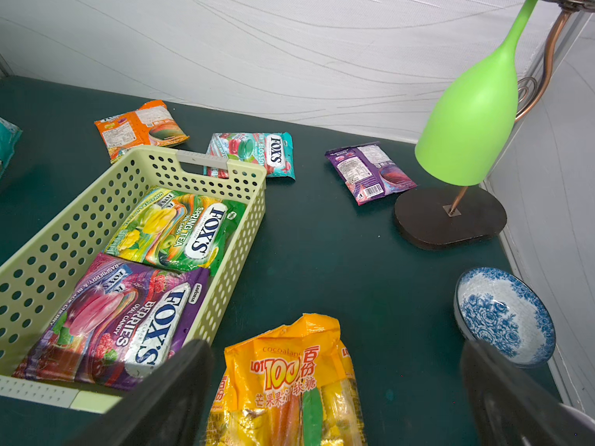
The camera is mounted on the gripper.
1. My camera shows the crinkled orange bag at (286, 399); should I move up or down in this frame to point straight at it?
Down
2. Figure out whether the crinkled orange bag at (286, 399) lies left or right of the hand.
Left
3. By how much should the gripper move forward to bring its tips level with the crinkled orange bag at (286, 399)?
~3.2 inches
